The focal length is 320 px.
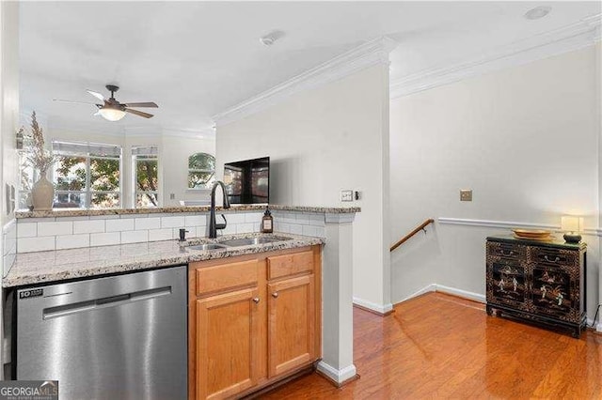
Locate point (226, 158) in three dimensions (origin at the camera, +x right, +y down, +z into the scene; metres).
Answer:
(-1.50, -0.84, 6.44)

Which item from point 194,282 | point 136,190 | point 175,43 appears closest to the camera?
point 194,282

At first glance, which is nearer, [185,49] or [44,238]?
[44,238]

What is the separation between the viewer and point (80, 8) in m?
2.77

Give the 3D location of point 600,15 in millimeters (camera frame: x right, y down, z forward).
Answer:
(2594, -1600, 2777)

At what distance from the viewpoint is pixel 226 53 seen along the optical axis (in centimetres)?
371

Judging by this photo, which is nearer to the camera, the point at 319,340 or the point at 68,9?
the point at 319,340

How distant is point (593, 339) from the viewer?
2.70 metres

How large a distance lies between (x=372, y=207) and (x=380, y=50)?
5.36 ft

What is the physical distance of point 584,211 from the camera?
2.96 metres

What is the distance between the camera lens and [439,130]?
3.99 meters

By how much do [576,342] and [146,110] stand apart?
23.2ft

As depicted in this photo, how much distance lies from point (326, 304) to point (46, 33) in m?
3.74

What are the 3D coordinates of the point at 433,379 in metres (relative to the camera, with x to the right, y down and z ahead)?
(0.88, 1.20, 2.13)

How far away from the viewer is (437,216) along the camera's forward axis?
402 cm

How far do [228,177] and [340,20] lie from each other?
358 centimetres

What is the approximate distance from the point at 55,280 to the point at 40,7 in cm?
271

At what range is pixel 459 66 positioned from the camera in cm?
375

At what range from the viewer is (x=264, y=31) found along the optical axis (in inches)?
124

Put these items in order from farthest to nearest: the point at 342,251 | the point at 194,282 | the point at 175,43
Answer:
the point at 175,43 → the point at 342,251 → the point at 194,282

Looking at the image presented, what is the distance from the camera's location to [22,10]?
9.07 feet

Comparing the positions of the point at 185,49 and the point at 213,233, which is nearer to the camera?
the point at 213,233

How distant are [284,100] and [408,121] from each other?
180cm
